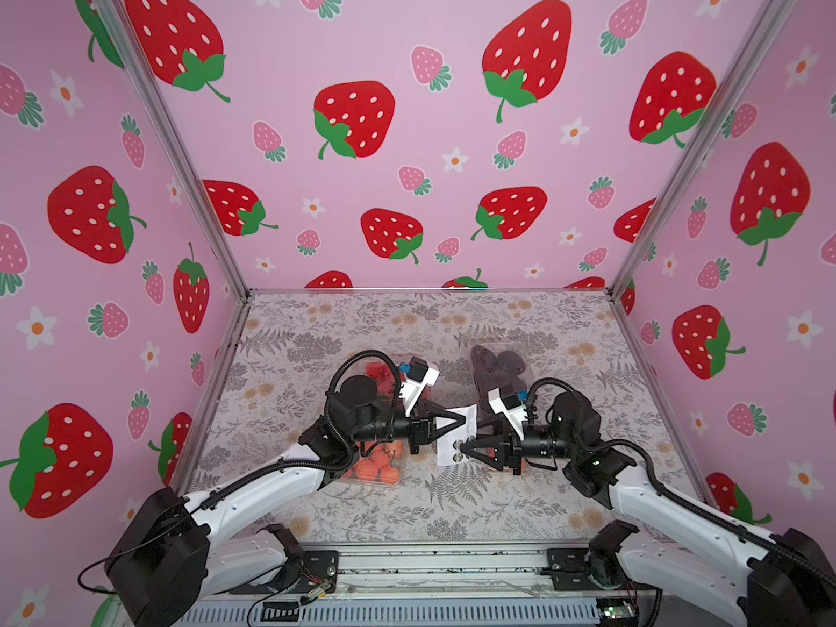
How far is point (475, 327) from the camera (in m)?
1.150
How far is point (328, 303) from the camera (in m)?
1.213
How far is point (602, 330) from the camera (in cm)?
114.5
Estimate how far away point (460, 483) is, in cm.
86.8
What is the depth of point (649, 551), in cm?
60.8
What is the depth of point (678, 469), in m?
0.888
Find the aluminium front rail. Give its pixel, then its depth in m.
(519, 572), 0.765 m
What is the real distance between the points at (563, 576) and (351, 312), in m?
0.827
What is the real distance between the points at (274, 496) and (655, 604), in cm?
70.7
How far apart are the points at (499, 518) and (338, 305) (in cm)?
73.3
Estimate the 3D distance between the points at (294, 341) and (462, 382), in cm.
48.5
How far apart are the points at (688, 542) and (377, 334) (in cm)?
81.6
